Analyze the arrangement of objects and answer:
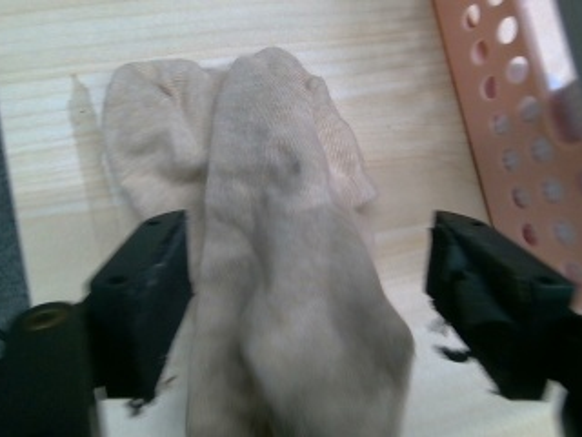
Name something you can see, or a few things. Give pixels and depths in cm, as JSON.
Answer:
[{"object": "beige knitted socks", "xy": [255, 228], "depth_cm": 13.7}]

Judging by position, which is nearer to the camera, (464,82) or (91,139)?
(91,139)

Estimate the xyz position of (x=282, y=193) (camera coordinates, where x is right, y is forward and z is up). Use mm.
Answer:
(-3, 129, 8)

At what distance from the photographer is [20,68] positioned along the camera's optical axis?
0.152m

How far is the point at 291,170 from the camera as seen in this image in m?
0.132

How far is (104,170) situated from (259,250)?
7.3cm

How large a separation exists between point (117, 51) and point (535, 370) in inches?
6.83

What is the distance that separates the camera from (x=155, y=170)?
0.145m

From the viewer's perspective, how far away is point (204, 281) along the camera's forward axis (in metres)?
0.140

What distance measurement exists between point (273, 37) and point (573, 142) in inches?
4.72

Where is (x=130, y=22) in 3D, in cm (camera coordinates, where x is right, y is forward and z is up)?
(-6.7, 16.1, 8.1)

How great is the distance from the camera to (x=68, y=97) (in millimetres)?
154

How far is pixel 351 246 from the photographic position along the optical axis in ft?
0.396

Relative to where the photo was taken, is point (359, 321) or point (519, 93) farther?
point (519, 93)

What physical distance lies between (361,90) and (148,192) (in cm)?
10.1

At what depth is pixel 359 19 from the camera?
0.589 ft

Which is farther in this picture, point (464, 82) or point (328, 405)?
point (464, 82)

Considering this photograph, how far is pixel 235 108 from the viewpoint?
150 millimetres
